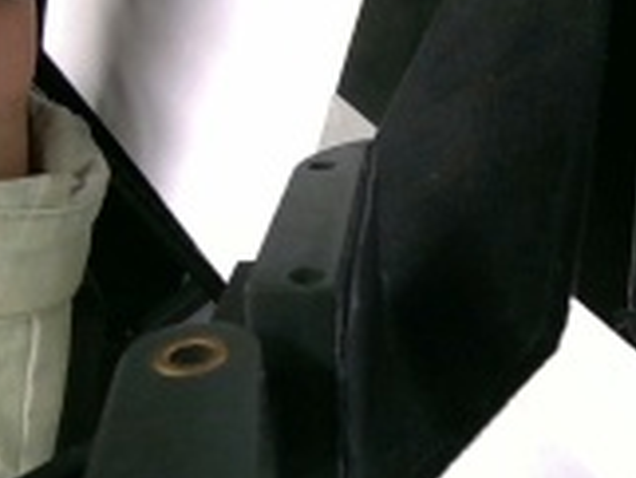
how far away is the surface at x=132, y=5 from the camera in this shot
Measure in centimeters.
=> 37.0 cm.
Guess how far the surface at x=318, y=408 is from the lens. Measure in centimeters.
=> 7.8 cm.
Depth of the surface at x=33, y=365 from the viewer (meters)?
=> 0.389 m.
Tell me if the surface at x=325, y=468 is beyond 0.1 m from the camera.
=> Nope.
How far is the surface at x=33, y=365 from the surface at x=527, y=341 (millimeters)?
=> 344 mm.
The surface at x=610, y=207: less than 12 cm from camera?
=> Nope.
